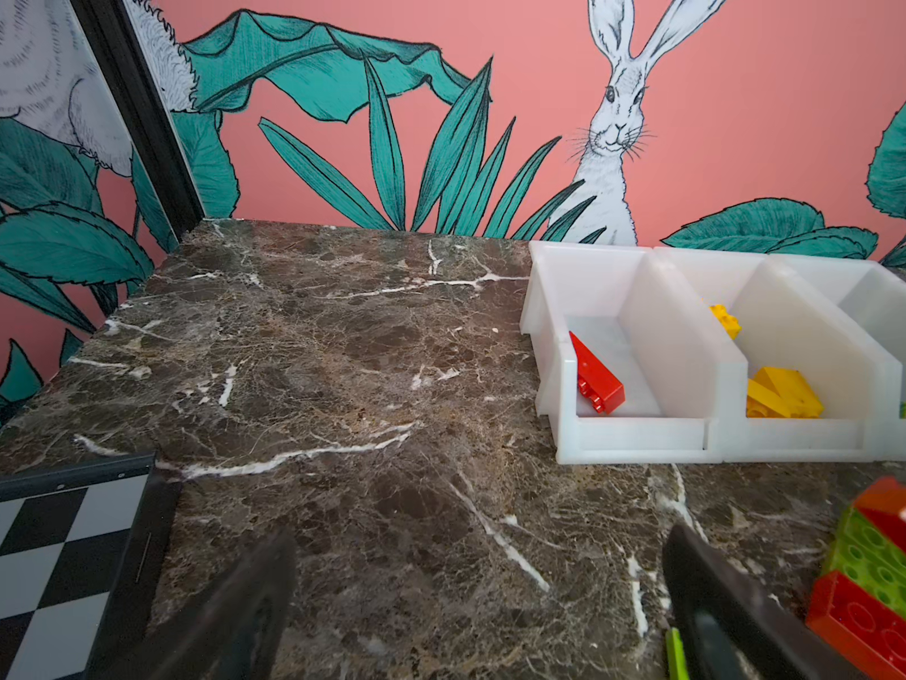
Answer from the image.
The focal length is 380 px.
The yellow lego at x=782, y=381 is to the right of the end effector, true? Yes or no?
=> Yes.
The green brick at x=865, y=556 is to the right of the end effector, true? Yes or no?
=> Yes.
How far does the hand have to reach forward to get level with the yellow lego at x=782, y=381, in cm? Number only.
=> 20.1
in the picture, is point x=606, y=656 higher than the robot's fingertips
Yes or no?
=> No.
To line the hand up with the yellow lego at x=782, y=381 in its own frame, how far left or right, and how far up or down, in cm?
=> 25.9 to the right, then 9.1 down
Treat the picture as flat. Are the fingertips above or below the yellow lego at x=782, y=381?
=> Below.
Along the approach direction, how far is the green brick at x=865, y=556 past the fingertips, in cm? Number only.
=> 9.5
